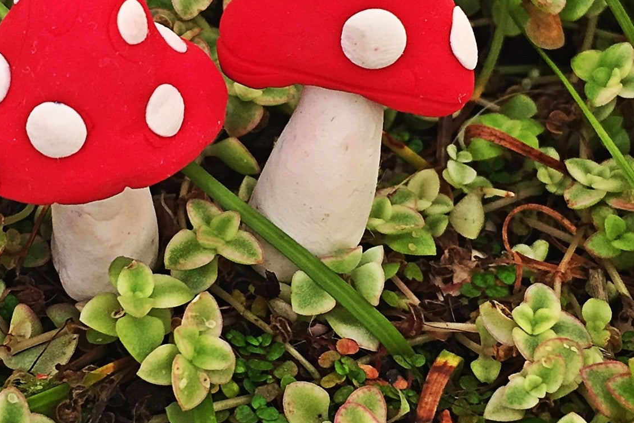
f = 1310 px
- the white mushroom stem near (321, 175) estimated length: 2.8 centimeters.
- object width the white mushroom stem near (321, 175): 1.6 centimeters.
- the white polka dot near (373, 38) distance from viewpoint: 16.4 centimeters.
